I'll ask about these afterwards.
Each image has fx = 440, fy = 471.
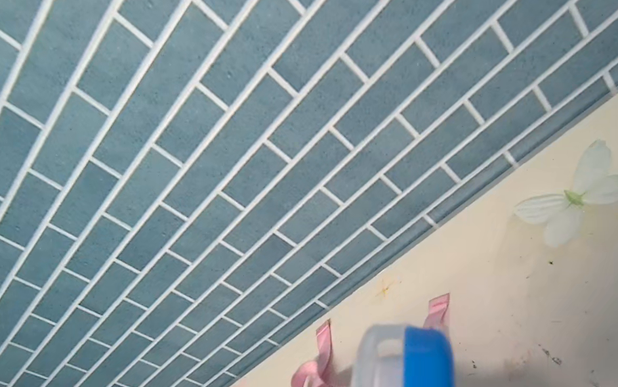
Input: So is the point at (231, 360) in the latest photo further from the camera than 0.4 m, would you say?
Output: yes
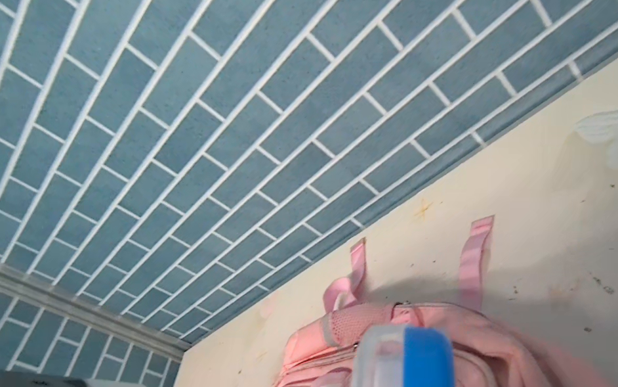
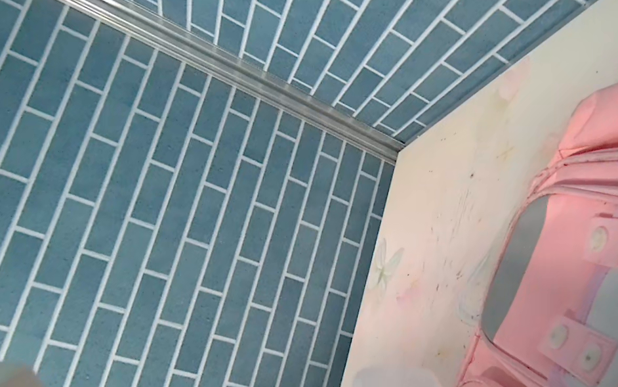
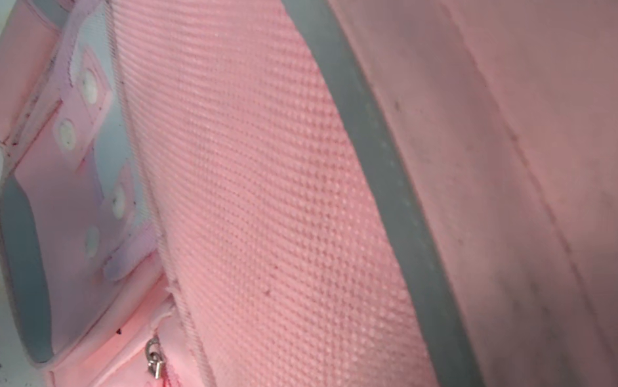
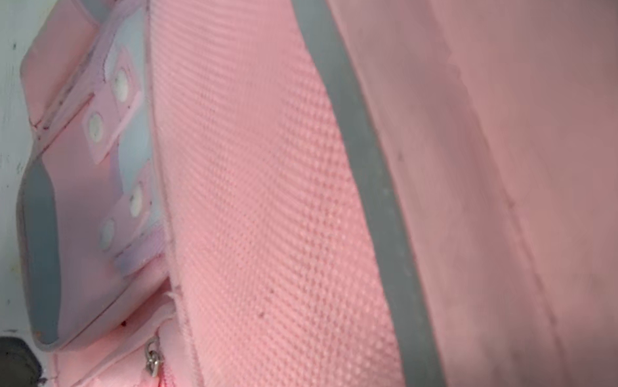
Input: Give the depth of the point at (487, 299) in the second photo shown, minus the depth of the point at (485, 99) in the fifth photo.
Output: 0.312 m
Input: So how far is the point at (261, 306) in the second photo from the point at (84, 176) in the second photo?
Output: 0.308 m
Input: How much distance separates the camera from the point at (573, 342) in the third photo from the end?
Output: 0.222 m
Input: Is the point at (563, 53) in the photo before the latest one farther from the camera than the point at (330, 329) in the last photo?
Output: no
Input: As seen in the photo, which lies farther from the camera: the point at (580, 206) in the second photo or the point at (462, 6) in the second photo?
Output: the point at (462, 6) in the second photo
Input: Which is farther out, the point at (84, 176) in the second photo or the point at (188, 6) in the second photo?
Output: the point at (84, 176) in the second photo
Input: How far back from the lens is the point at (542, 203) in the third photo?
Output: 0.301 m
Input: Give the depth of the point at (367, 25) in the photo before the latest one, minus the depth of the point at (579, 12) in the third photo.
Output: -0.380 m
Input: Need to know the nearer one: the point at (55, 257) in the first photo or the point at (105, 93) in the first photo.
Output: the point at (105, 93) in the first photo
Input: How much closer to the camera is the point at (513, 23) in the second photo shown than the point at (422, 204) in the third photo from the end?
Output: 0.189 m
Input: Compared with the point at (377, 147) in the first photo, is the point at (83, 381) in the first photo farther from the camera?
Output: yes
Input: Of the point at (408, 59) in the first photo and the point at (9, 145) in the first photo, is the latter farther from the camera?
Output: yes
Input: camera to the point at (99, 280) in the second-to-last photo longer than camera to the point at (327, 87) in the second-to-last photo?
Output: yes
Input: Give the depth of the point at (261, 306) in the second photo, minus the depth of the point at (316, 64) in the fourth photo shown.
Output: 0.677 m
